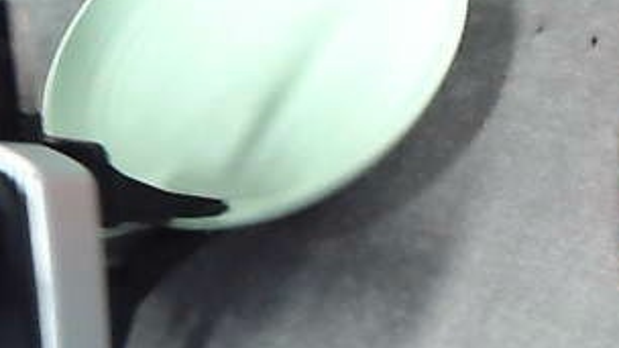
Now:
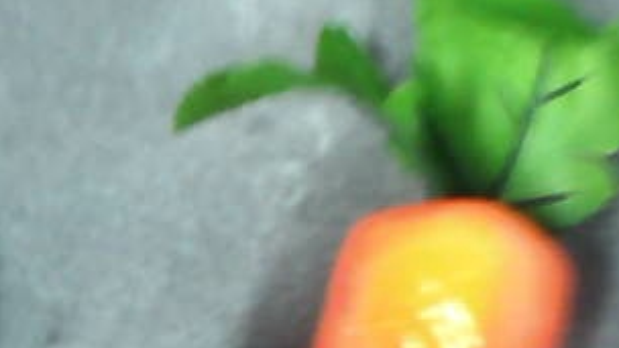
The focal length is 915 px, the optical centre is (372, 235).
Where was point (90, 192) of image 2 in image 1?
out of view
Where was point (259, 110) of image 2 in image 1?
out of view
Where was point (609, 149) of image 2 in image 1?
out of view
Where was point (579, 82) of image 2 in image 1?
out of view
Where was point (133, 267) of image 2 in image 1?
out of view
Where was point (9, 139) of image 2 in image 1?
out of view
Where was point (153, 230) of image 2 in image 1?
out of view
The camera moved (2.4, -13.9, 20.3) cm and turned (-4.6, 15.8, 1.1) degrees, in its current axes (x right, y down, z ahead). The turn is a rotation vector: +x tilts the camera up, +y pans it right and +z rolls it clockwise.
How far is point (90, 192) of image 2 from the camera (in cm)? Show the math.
In image 1: out of view, so can't triangulate
Estimated depth ≈ 18.8 cm
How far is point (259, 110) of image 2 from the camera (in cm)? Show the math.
In image 1: out of view, so can't triangulate
Estimated depth ≈ 19.0 cm
